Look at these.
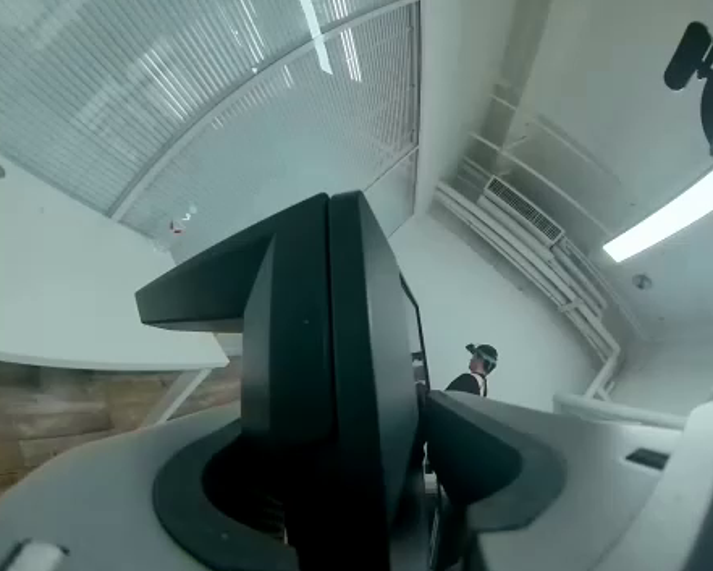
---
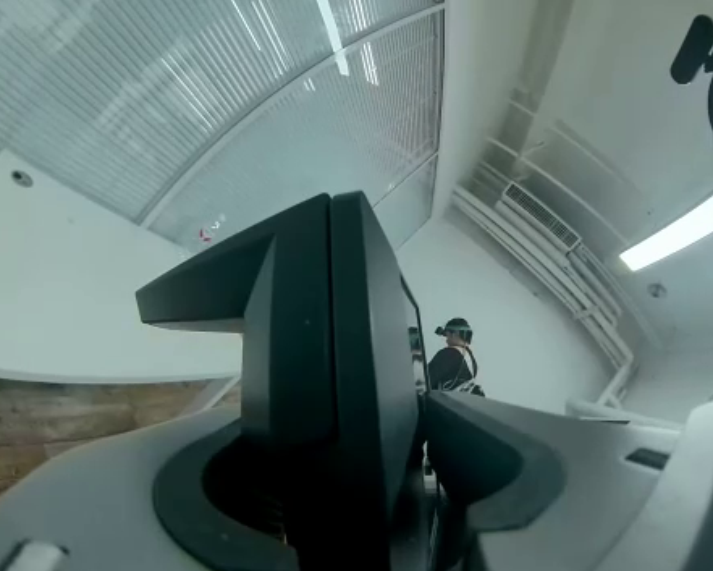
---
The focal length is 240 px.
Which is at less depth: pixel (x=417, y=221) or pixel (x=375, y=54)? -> Weighing pixel (x=417, y=221) against pixel (x=375, y=54) for camera distance, the nearer is pixel (x=375, y=54).
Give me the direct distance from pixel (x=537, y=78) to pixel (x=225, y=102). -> As the crow flies, pixel (x=537, y=78) to pixel (x=225, y=102) is 2.60 m.
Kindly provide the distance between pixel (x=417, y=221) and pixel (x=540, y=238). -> The Euclidean distance from pixel (x=417, y=221) to pixel (x=540, y=238) measures 1.36 m.
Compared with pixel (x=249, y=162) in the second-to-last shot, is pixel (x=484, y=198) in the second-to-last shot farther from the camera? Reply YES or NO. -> YES.
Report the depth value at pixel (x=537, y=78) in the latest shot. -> The range from the camera to pixel (x=537, y=78) in the latest shot is 1.50 m.
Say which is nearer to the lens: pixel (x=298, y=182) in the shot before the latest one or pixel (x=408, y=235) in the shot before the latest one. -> From the camera's viewpoint, the closer of pixel (x=298, y=182) in the shot before the latest one and pixel (x=408, y=235) in the shot before the latest one is pixel (x=298, y=182) in the shot before the latest one.
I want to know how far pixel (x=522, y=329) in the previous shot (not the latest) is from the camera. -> From the look of it, pixel (x=522, y=329) in the previous shot (not the latest) is 2.68 m from the camera.
